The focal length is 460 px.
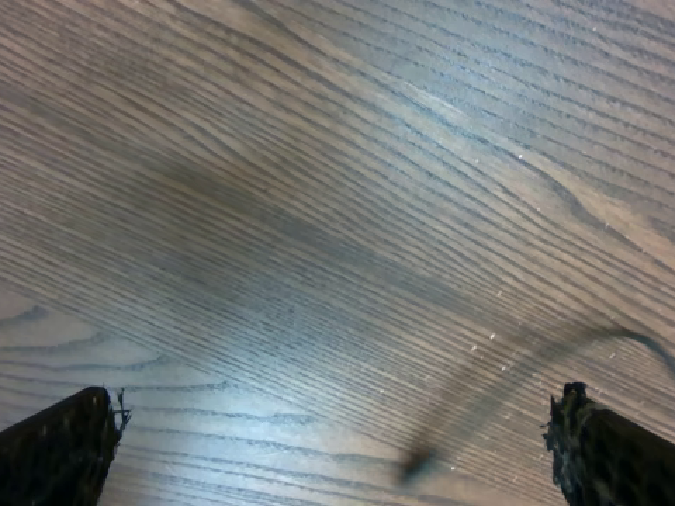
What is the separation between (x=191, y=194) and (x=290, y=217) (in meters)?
0.044

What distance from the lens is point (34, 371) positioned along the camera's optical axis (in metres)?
0.223

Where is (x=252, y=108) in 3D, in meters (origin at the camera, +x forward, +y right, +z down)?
(0.193, -0.036, -0.061)

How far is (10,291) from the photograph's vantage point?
0.693 feet

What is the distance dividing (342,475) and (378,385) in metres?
0.058

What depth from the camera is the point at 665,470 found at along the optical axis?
0.066 m

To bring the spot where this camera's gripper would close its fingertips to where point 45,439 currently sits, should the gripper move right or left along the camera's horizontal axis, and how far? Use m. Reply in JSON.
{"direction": "left", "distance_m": 0.048}

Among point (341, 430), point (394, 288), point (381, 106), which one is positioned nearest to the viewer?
point (381, 106)

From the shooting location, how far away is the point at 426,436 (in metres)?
0.241

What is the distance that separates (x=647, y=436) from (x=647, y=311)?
0.607 feet

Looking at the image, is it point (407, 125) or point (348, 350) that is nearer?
point (407, 125)

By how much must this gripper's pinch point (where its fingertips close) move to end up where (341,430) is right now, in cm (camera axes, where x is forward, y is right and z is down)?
(14.3, 0.2, 5.9)

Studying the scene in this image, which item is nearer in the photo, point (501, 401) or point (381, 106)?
point (381, 106)

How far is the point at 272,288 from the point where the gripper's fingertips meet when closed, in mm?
125

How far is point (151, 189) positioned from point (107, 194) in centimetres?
1.9

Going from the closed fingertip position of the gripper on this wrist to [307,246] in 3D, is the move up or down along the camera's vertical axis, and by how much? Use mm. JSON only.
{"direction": "up", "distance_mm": 37}

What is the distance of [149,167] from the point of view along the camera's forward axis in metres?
0.198

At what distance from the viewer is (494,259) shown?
0.215m

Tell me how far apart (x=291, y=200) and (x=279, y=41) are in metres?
0.066

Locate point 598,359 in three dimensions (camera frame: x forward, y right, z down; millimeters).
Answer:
(232, 134, 55)

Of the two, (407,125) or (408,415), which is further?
(408,415)

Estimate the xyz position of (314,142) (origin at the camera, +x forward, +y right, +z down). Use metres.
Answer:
(0.198, -0.010, -0.048)

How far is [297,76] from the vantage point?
19.0 centimetres

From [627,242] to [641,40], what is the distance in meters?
0.089

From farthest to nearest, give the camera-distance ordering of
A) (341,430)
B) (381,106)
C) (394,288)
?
(341,430), (394,288), (381,106)

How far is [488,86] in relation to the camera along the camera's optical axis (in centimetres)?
19.4

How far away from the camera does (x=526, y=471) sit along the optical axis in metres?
0.250
